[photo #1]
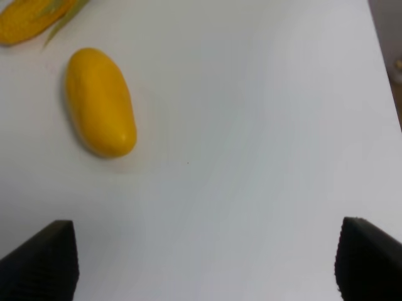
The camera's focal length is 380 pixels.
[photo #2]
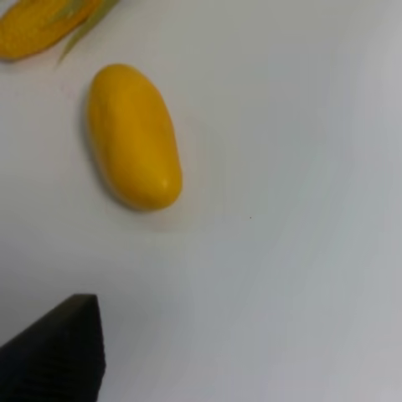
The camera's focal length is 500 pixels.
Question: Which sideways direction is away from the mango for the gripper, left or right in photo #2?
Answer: Right

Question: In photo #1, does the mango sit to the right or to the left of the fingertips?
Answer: Left

